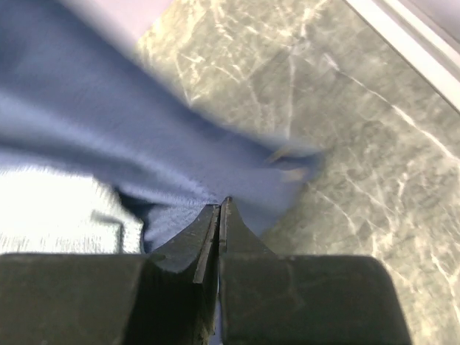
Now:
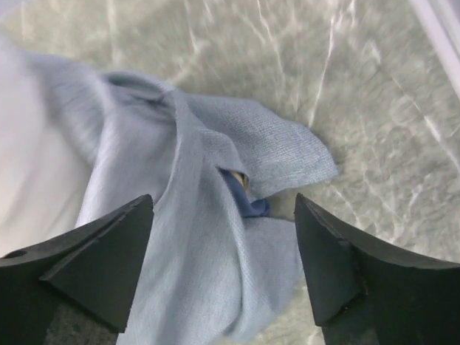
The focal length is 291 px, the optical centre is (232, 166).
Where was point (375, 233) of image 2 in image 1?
[370, 231]
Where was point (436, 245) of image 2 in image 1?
[439, 233]
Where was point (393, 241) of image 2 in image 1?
[390, 235]
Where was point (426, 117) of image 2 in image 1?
[394, 105]
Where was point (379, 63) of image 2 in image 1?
[337, 70]
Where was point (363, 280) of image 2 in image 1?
on the gripper
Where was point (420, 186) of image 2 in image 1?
[405, 174]
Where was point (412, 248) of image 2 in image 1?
[413, 240]
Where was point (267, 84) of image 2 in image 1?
[247, 115]
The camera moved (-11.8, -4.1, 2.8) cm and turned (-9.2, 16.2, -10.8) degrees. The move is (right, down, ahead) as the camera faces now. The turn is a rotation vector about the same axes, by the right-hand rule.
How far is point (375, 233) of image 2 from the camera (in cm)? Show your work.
Same point in image 1: (370, 231)
Lens distortion: small
Corrected for the turn = (370, 231) rotated by (9.2, -16.2, 10.8) degrees = (269, 195)
Parallax in x = 269 − 375 = -106 px
Pixels from centre = 269 − 232 = 37 px
Depth = (focal length × move right − pixels from centre × move ahead) / parallax = (291 × (-11.8) − 37 × 2.8) / (-106) = (-3433.8 − 103.6) / (-106) = -3537.4 / (-106) = 33.4 cm
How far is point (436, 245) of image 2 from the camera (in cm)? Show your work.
Same point in image 1: (439, 233)
Lens distortion: small
Corrected for the turn = (439, 233) rotated by (9.2, -16.2, 10.8) degrees = (321, 204)
Parallax in x = 321 − 436 = -115 px
Pixels from centre = 321 − 232 = 89 px
Depth = (focal length × move right − pixels from centre × move ahead) / parallax = (291 × (-11.8) − 89 × 2.8) / (-115) = (-3433.8 − 249.2) / (-115) = -3683 / (-115) = 32.0 cm
